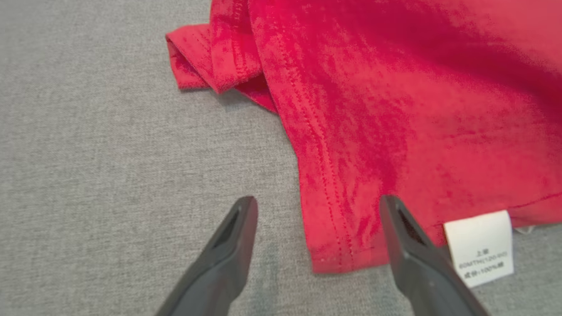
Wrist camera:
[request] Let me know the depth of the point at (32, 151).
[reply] 17.4 cm
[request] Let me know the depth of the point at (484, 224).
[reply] 11.7 cm
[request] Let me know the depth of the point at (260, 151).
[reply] 16.1 cm
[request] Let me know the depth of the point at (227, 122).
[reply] 17.1 cm
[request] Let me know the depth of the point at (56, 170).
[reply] 16.7 cm
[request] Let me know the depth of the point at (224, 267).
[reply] 7.6 cm
